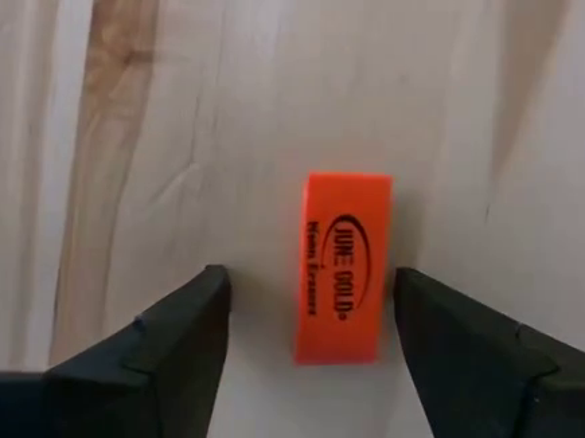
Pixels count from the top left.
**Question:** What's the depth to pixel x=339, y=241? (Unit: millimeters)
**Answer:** 104 millimeters

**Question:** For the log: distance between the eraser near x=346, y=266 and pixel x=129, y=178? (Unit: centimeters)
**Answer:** 6.0 centimeters

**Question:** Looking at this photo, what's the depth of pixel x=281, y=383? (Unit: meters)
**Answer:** 0.123 meters

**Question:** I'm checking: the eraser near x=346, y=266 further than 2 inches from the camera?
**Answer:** yes

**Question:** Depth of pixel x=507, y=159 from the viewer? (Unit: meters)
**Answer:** 0.121 meters

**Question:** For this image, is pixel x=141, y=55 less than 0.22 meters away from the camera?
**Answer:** yes

